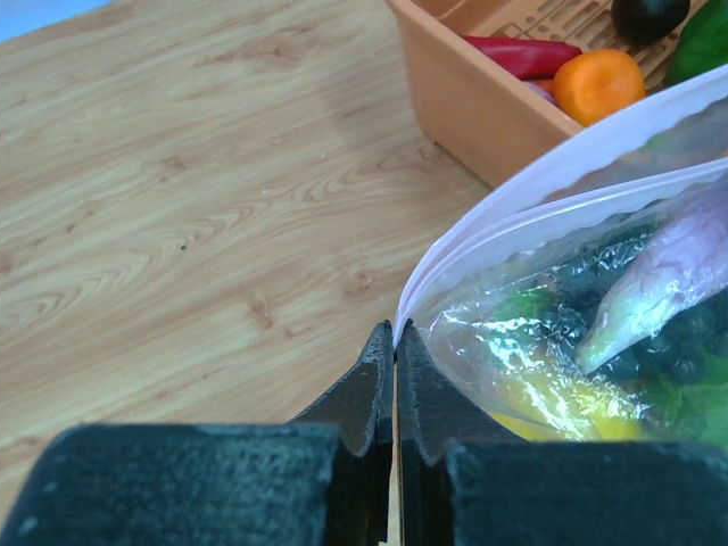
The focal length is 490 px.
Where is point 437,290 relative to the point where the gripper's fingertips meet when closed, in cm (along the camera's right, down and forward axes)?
(1.3, -1.3, 0.6)

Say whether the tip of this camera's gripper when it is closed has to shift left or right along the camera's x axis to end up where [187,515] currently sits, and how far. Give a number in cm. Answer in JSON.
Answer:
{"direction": "left", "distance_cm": 2.1}

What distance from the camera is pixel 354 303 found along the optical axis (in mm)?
419

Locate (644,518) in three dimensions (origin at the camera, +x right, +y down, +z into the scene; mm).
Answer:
(18, 16, 29)

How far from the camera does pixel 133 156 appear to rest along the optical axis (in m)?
0.502

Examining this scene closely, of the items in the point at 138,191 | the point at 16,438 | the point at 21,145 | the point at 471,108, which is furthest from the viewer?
the point at 21,145

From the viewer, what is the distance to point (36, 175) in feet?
1.667

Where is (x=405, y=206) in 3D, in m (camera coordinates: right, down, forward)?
(0.038, -0.060, 0.444)

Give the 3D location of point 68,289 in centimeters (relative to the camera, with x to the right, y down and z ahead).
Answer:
(-26.4, 1.5, 46.0)

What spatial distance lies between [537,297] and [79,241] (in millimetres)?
447

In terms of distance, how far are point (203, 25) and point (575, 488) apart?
622 mm

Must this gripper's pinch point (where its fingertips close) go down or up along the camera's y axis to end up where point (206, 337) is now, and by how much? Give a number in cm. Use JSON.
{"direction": "down", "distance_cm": 3.6}

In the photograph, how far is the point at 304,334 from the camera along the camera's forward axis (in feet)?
1.363

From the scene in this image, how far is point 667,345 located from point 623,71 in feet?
0.891

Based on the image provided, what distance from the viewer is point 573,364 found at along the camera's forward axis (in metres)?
0.175

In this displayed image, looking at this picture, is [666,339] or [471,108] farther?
[471,108]

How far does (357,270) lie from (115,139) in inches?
11.39

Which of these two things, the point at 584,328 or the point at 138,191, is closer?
the point at 584,328

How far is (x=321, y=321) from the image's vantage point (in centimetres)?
41.8

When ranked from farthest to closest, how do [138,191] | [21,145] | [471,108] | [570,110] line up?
[21,145], [138,191], [570,110], [471,108]

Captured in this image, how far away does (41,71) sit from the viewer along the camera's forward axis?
1.826ft

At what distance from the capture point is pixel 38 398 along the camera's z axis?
1.404 ft

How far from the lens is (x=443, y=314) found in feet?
0.534

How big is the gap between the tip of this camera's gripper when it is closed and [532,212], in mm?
59

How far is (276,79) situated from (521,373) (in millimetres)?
436

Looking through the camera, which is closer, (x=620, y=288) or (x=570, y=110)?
(x=620, y=288)

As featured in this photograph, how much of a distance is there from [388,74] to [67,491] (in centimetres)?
51.4
